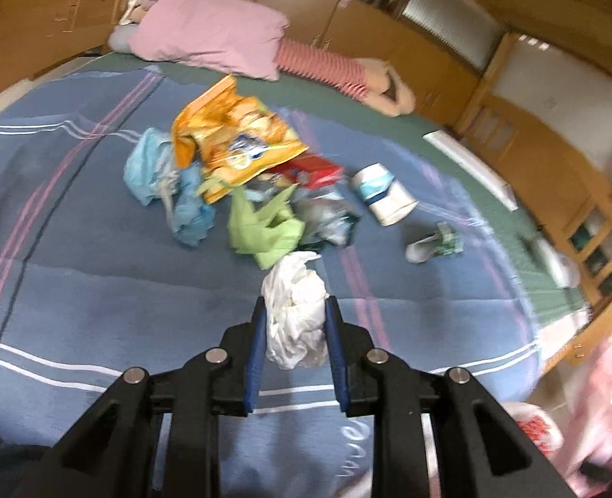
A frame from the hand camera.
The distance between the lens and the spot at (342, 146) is 0.523 m.
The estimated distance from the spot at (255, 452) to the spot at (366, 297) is 0.180 m.
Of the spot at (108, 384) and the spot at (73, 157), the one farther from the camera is the spot at (73, 157).
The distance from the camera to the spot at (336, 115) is 0.687 m.
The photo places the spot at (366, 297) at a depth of 0.269 m.
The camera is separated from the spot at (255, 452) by 0.140 m.
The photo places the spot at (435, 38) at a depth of 1.103 m.
